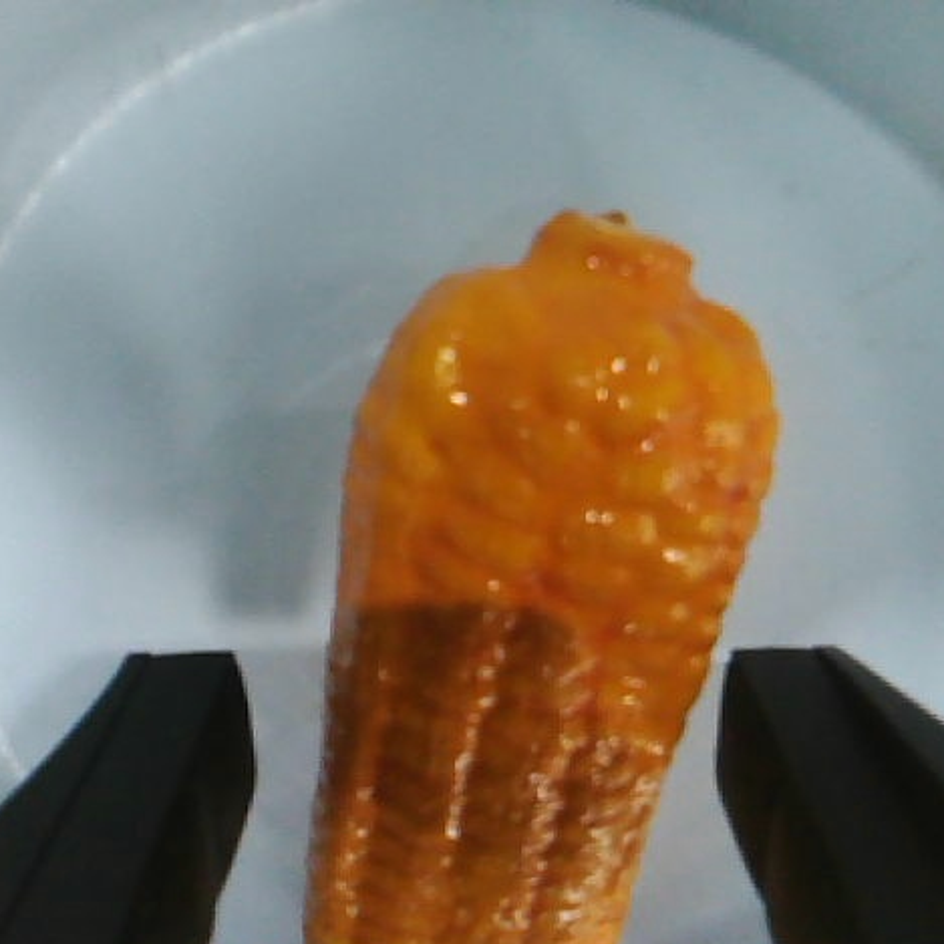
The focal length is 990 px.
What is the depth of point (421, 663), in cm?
10.2
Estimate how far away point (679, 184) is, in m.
0.126
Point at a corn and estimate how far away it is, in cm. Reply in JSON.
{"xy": [558, 474], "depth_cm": 9.4}
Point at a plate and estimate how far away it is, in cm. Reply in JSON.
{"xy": [133, 240], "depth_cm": 13.3}
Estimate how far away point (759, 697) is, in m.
0.101
